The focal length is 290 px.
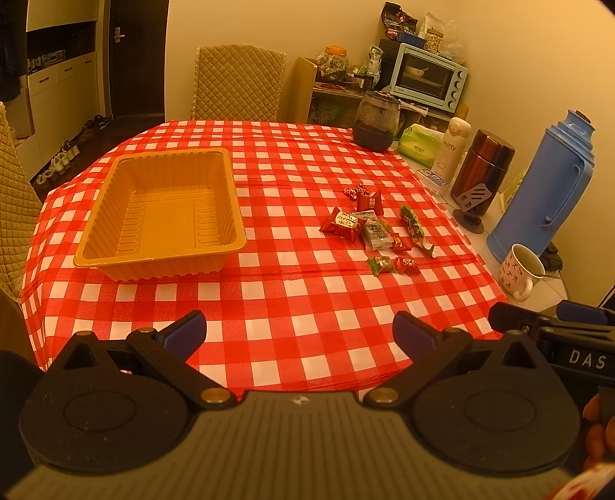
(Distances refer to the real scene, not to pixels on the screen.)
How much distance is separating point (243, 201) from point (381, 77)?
1.29 metres

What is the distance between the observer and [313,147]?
72.2 centimetres

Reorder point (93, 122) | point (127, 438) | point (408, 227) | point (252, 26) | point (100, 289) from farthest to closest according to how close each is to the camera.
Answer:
point (93, 122), point (252, 26), point (408, 227), point (100, 289), point (127, 438)

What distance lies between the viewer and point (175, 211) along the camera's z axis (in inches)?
17.70

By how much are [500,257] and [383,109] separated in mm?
492

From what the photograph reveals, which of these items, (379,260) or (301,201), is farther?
(301,201)

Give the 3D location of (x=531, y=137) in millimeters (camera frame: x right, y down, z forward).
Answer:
(1020, -459, 883)

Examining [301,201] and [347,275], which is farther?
[301,201]

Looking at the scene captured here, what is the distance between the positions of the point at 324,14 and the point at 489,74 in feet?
3.08

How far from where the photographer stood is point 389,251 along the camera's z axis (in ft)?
1.52

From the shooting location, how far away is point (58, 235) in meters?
0.36

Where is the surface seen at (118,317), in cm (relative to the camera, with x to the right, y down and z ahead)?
(-21.9, 9.1, 29.0)

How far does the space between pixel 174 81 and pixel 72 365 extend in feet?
5.55

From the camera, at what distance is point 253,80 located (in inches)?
48.07

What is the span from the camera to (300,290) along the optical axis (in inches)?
14.68

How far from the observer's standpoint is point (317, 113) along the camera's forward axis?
1.55m

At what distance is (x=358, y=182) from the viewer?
61.5 cm

